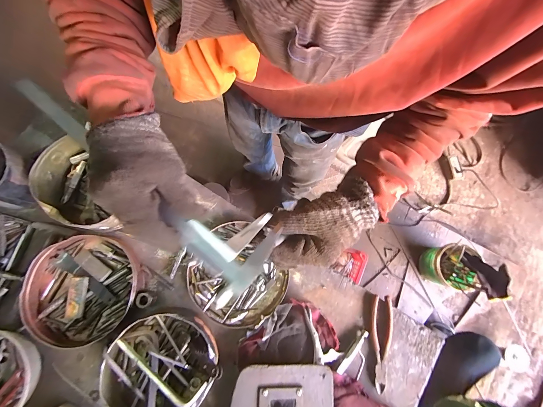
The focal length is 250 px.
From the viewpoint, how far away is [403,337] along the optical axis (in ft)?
1.657

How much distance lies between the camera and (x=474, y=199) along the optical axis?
127.2 cm

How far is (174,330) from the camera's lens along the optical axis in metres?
0.486

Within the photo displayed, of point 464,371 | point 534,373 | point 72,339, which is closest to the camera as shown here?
point 72,339

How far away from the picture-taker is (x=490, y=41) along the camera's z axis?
18.5 cm

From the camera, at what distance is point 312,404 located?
17.65 inches

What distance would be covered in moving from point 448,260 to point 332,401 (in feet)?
3.081

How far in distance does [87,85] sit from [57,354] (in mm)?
513

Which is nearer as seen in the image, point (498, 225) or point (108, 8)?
point (108, 8)

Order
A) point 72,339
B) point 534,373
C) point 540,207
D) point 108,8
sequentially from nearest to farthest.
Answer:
point 108,8 → point 72,339 → point 534,373 → point 540,207

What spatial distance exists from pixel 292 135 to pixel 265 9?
38.3cm

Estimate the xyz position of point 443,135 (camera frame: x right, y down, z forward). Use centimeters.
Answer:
(20.4, -8.0, 29.9)

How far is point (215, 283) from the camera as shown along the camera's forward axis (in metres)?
0.508

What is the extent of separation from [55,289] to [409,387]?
713 millimetres

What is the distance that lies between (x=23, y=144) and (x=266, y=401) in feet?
2.303

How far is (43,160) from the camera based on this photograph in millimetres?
480

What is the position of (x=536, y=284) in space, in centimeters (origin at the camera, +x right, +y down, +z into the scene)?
(121.4, 37.1, 115.2)

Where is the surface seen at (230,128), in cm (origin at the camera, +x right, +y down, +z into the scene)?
(-12.7, -23.4, 78.7)

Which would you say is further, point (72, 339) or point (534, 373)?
point (534, 373)

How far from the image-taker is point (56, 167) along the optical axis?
51.1 cm

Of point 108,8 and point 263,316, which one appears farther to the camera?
point 263,316

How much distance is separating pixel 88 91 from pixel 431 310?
4.625ft

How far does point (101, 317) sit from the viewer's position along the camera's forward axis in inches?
18.91
